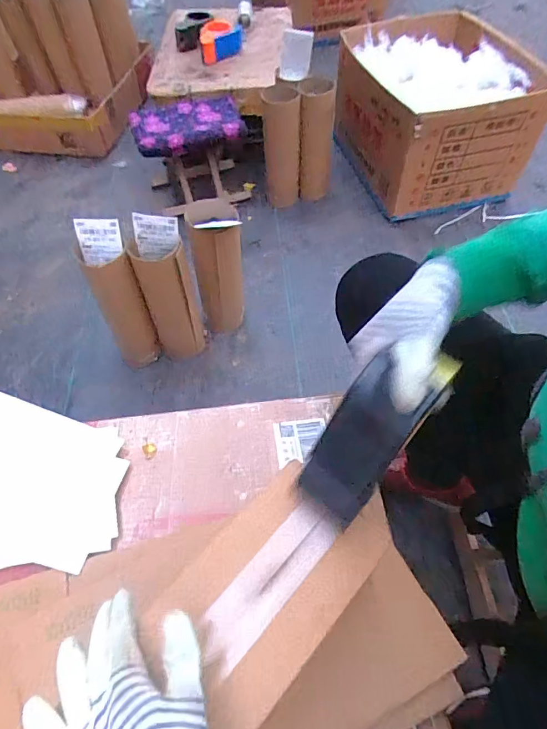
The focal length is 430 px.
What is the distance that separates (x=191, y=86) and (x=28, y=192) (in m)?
0.577

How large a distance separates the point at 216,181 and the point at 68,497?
38.79 inches

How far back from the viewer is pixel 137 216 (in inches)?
27.74

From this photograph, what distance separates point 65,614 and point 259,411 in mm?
331

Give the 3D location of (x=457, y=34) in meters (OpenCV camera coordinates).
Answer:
(0.606, -1.089, 1.408)

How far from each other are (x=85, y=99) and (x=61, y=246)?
0.607m

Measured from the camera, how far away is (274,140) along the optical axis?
4.023 ft

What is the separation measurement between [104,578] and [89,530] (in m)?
0.067

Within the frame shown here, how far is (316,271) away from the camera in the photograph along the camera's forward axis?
1123mm

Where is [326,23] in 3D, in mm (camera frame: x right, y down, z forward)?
(255, -1642, 2055)

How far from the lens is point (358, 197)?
4.432 ft

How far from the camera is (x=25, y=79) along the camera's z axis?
147.8 cm

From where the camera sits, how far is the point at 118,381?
910 millimetres

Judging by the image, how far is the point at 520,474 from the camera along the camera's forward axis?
0.668 metres

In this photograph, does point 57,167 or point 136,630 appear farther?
point 57,167

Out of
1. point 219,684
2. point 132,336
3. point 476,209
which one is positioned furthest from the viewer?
point 476,209

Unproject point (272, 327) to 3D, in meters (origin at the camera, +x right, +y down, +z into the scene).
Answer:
(-0.003, -0.088, 1.017)

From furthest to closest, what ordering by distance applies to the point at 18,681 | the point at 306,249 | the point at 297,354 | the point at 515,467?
the point at 306,249, the point at 297,354, the point at 515,467, the point at 18,681

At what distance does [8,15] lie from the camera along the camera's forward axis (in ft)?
4.005

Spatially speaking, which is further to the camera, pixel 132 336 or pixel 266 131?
pixel 266 131

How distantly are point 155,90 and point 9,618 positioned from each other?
49.97 inches

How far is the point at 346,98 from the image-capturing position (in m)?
1.070

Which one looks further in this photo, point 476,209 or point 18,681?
point 476,209
